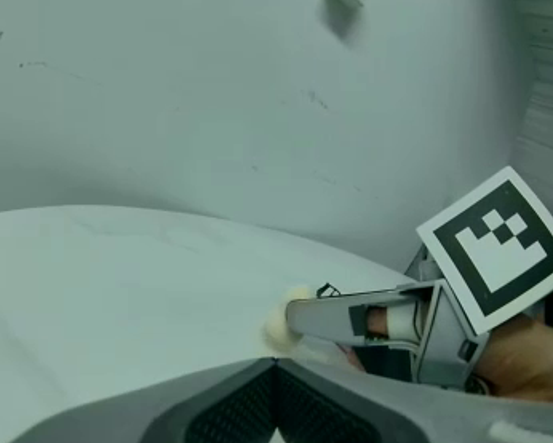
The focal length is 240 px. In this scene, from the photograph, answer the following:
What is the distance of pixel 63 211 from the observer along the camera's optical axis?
10.33 inches

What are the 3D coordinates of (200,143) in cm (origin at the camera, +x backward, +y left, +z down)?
(-41.5, 13.5, -14.3)

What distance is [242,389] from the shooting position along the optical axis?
0.246 ft

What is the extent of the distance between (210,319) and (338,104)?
0.518m

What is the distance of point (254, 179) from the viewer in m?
0.503

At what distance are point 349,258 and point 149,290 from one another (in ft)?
1.743

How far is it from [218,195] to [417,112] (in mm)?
665

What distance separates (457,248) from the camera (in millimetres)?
106

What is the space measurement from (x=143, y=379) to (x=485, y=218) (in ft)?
0.754

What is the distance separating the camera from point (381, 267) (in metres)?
0.686

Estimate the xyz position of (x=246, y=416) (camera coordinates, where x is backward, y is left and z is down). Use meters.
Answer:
(-0.073, 0.011, 0.072)

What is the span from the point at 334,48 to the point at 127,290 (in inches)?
22.59

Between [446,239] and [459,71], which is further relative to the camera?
[459,71]

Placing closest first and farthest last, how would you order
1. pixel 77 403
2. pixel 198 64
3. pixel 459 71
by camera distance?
pixel 77 403, pixel 198 64, pixel 459 71

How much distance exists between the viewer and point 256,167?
49.2 cm

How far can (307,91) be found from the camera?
18.69 inches

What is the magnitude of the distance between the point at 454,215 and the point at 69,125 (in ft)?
1.546

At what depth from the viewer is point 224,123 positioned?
16.63 inches

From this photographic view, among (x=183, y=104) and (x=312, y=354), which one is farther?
(x=183, y=104)

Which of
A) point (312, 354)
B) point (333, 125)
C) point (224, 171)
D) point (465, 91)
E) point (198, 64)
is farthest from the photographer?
point (465, 91)

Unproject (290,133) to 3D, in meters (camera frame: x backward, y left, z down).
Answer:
(-0.498, -0.029, -0.187)

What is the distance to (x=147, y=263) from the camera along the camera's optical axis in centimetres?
25.6

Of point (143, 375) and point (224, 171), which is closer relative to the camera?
point (143, 375)
